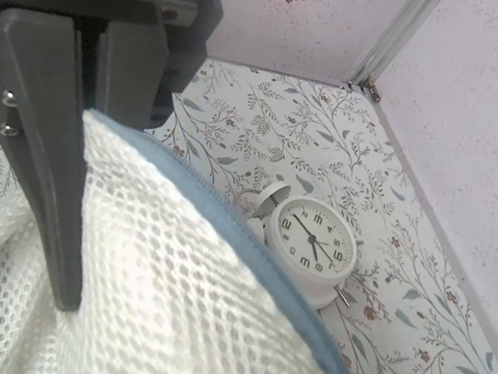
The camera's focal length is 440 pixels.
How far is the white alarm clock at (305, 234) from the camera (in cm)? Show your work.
Real size ≈ 12.6 cm
Edge pixels: (269, 187), (342, 282)
Size in pixels = √((342 − 269)² + (282 − 187)²) = 120 px
Distance from the camera = focal length × real size / size in pixels = 440 × 12.6 / 120 = 46.2 cm
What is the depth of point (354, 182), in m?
0.660
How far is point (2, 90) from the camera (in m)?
0.146
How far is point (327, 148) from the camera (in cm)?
68.5
